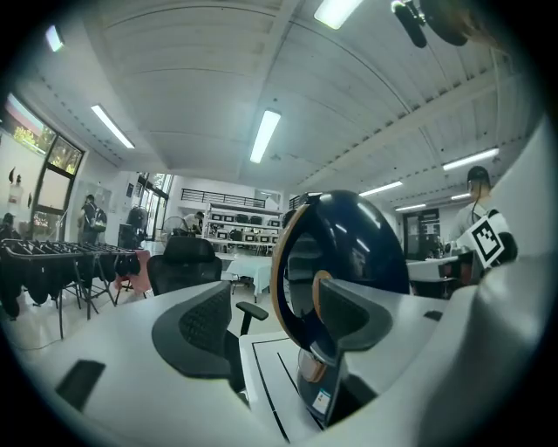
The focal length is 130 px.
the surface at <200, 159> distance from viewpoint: 8.6 feet.
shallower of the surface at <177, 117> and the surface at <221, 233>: The surface at <177, 117>.
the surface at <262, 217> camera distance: 10.8 feet.
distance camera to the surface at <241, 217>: 10.0 feet.
